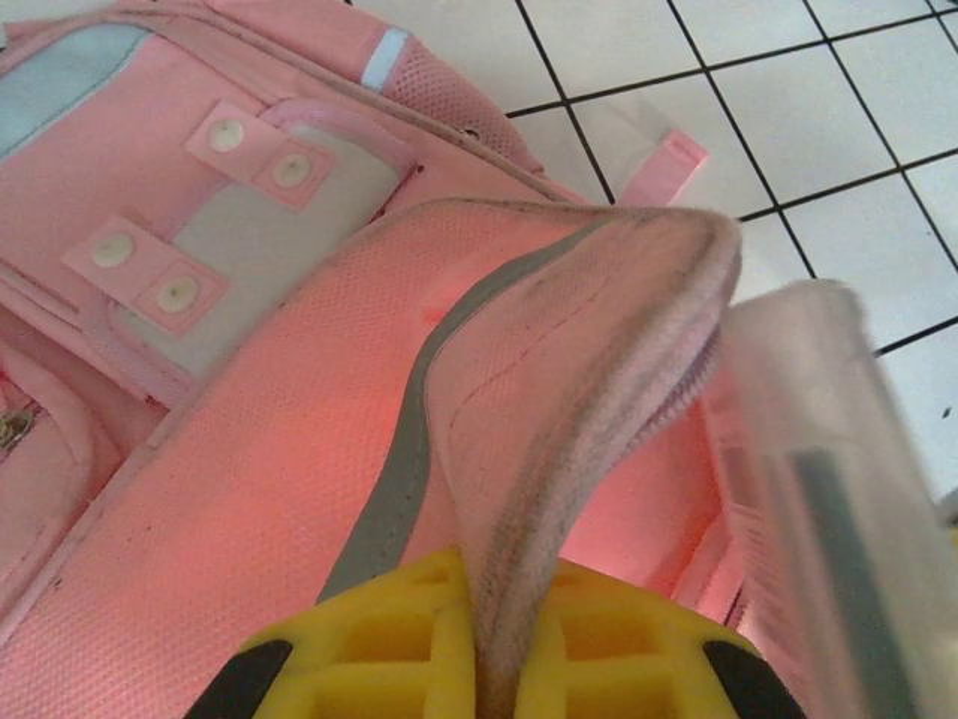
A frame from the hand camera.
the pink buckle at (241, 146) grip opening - 2.9 cm.
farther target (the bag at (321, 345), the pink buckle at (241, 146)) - The pink buckle.
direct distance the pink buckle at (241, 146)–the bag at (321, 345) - 11.4 cm.
